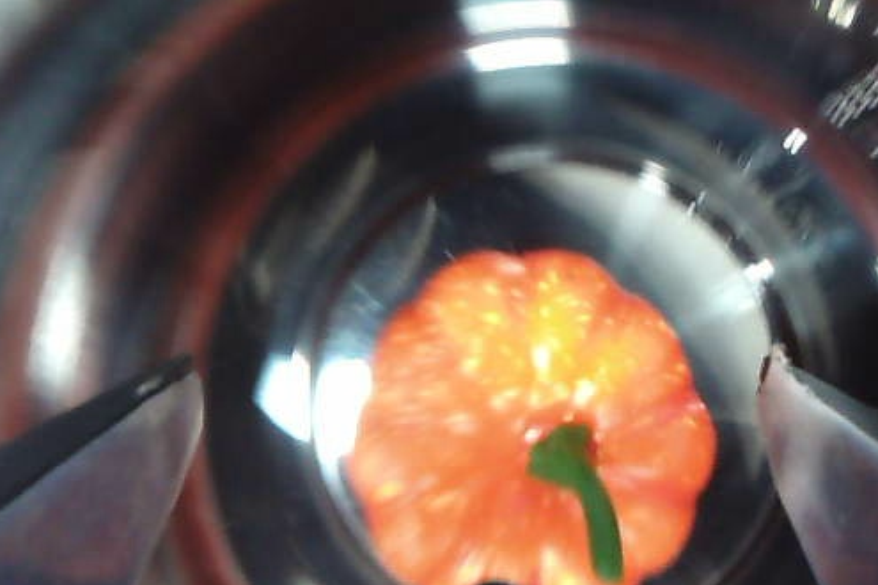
> Left/right offset of the green stem with respect to the end effector (mm)? Count right as positive.
+15
> Along the hand's up/down axis, how far is the green stem from the gripper's pointing line (mm)? Positive means up.
-21
> Along the approach axis only, how far from the fingertips to the green stem (mm)?
7
